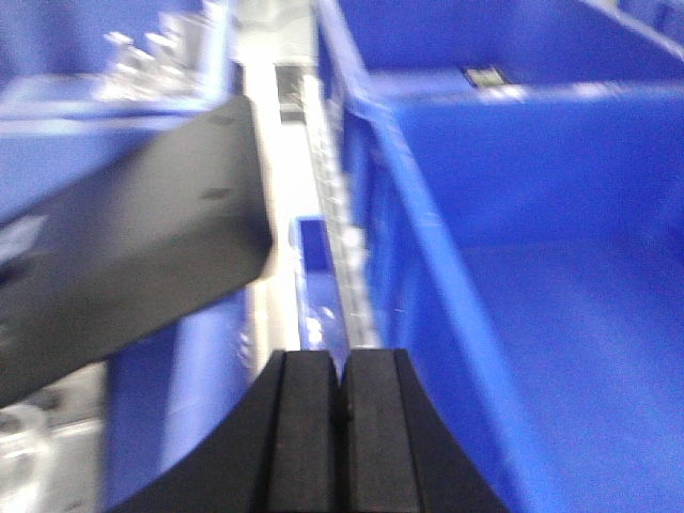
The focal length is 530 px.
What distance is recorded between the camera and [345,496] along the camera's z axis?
0.250ft

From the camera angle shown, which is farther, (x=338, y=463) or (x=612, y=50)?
(x=612, y=50)

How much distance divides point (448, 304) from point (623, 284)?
313 mm

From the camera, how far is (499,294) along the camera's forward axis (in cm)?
49.8

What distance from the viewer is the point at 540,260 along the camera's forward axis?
53.2 centimetres

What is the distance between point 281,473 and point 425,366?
0.953 ft

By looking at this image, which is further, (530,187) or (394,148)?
(530,187)

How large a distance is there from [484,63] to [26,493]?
0.840 m

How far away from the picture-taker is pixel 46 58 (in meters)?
0.796

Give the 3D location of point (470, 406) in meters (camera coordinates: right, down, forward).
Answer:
(0.069, 0.085, 0.258)

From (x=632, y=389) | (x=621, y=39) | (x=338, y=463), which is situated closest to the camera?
(x=338, y=463)

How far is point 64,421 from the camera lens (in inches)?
14.64

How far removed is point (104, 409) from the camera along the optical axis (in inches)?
14.99

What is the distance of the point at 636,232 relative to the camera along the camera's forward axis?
55.5cm

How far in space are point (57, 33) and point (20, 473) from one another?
67.0 cm

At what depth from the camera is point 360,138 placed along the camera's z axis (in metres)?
0.463

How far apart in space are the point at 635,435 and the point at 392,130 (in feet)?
0.938

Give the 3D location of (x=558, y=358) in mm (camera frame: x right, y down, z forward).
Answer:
(192, 105, 442)

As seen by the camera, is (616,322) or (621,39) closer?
(616,322)

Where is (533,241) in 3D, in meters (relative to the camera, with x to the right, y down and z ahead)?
(0.213, 0.008, 0.549)

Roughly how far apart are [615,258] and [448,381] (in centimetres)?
33.0

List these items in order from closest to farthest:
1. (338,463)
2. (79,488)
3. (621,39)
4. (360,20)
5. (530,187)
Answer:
(338,463)
(79,488)
(530,187)
(621,39)
(360,20)

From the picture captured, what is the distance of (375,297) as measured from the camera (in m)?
0.478
